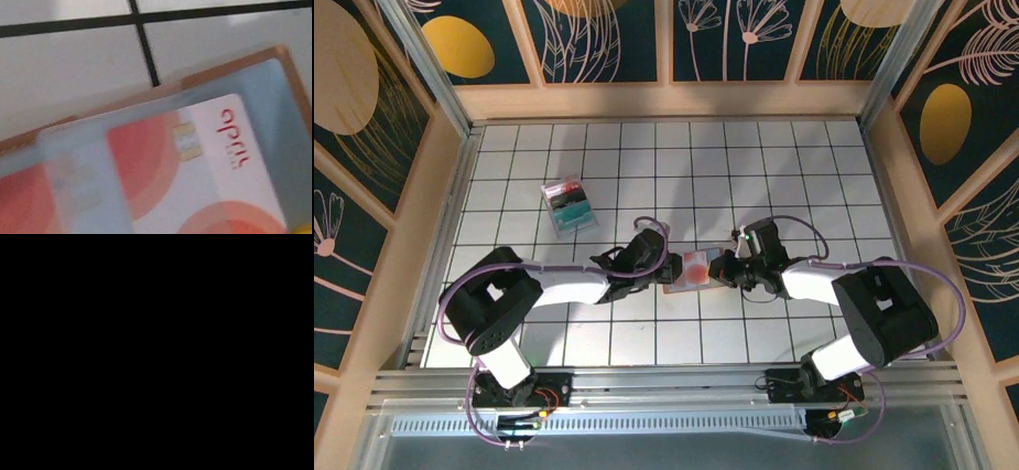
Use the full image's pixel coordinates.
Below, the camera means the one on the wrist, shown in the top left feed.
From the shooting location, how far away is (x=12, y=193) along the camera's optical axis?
0.106 m

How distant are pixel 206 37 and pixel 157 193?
0.071 meters

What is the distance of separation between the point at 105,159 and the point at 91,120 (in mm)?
13

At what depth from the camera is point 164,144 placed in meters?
0.135

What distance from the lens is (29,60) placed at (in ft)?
0.425

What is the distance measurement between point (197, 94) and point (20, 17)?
0.214ft

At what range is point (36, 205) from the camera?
10.9cm

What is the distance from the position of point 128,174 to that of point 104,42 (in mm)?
48

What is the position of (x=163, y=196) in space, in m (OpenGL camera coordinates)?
(0.002, -0.024, -0.131)

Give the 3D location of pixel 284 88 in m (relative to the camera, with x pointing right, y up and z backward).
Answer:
(0.050, 0.011, -0.182)

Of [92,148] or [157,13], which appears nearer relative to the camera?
[92,148]

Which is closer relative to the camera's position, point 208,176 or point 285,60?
point 208,176

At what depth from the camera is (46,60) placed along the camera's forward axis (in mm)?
133

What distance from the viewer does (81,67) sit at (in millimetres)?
139

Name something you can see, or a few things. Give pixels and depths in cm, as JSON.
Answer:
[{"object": "translucent sleeve", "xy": [87, 227], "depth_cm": 11.5}]

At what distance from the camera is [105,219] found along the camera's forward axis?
11.9cm

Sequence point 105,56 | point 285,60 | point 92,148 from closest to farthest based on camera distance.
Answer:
point 92,148 < point 105,56 < point 285,60

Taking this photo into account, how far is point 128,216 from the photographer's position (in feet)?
0.402
